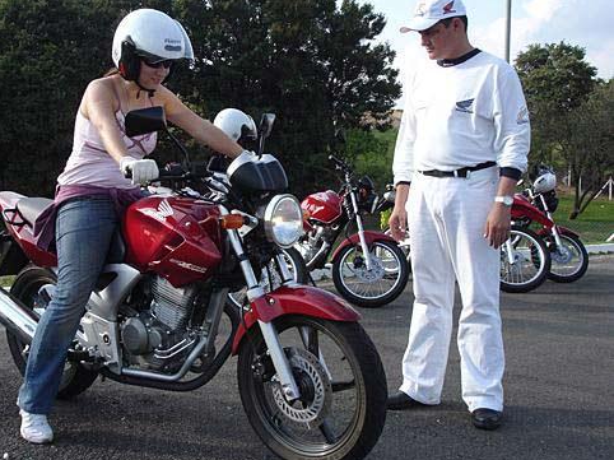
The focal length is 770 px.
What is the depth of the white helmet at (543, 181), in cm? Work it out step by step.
Opposite edges: (532, 183), (556, 183)
Real span ≈ 26.5 cm
Span in pixels = 556 − 532 = 24 px
Distance from the camera = focal length × real span / span in pixels = 770 × 26.5 / 24 = 850.2 cm
